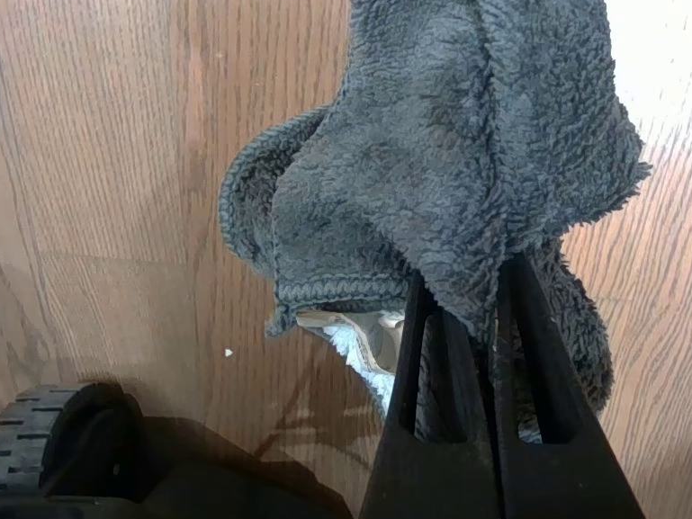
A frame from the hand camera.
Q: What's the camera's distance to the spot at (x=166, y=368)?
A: 55.9 cm
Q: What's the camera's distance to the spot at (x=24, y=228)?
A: 52.3 cm
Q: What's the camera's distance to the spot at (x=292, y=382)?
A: 54.8 cm
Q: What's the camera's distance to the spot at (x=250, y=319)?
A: 52.8 cm
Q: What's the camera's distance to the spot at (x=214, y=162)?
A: 47.9 cm
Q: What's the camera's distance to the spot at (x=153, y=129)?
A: 47.6 cm
